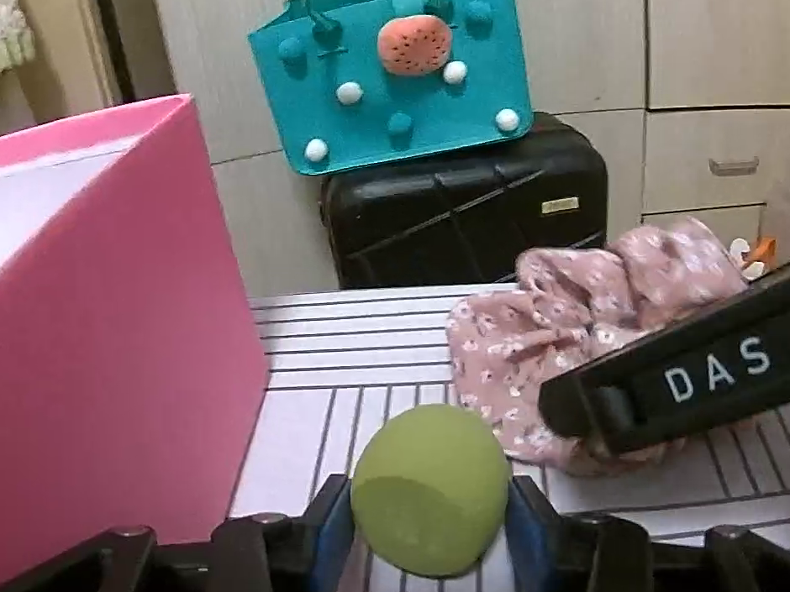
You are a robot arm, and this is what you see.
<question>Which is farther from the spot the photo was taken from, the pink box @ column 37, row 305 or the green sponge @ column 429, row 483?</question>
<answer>green sponge</answer>
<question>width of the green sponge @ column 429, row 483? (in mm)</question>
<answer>37</answer>
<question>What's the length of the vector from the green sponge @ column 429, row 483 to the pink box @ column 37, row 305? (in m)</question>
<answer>0.089</answer>
